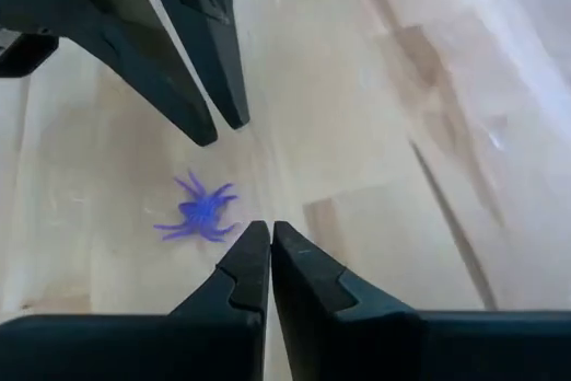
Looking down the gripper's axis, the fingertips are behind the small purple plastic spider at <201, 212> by 31 millimetres.
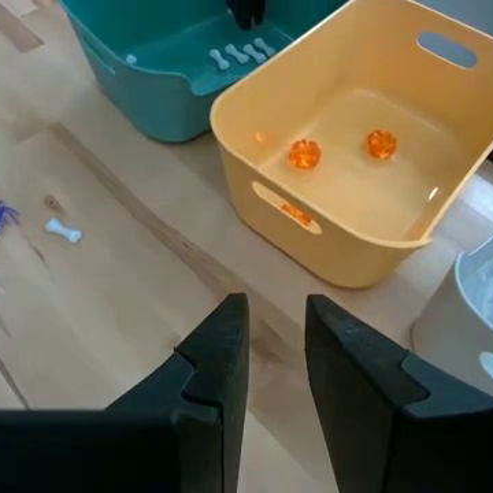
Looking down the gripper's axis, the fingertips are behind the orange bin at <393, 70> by 288 millimetres.
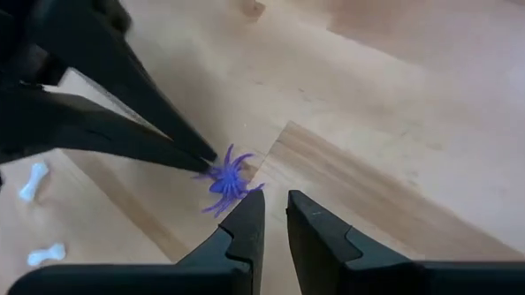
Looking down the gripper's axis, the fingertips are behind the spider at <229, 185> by 25 millimetres.
